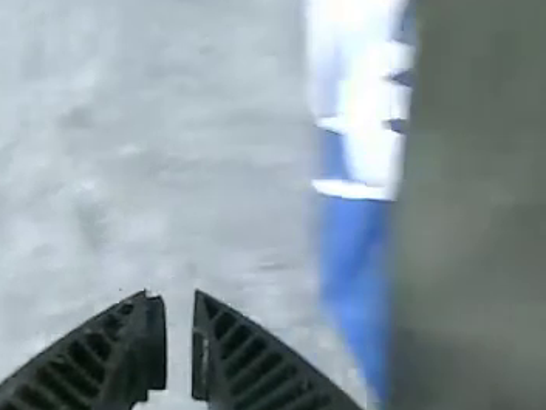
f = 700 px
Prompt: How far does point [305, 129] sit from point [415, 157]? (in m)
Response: 0.047

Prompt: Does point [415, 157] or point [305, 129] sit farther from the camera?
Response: point [305, 129]

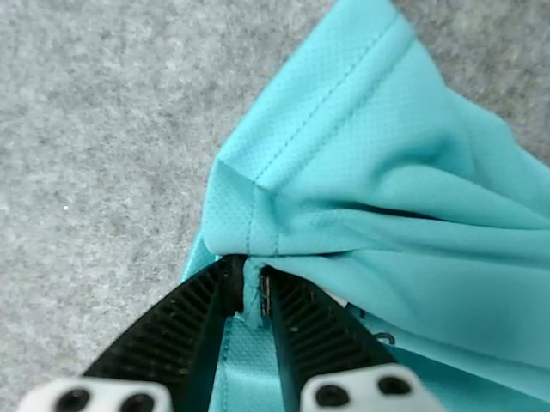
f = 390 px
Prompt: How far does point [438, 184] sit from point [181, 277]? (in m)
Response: 0.081

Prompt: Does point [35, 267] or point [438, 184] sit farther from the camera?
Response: point [35, 267]

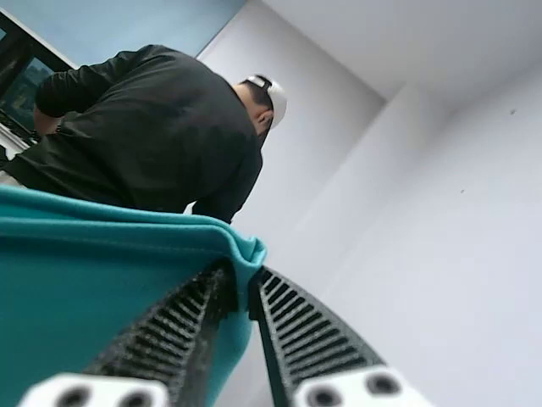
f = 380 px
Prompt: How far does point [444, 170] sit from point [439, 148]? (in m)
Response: 0.275

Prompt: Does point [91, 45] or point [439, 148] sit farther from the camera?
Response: point [91, 45]

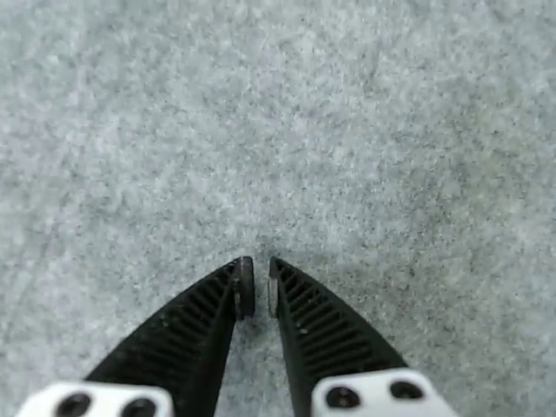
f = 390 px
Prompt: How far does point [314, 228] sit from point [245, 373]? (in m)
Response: 0.052

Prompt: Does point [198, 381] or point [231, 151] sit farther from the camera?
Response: point [231, 151]

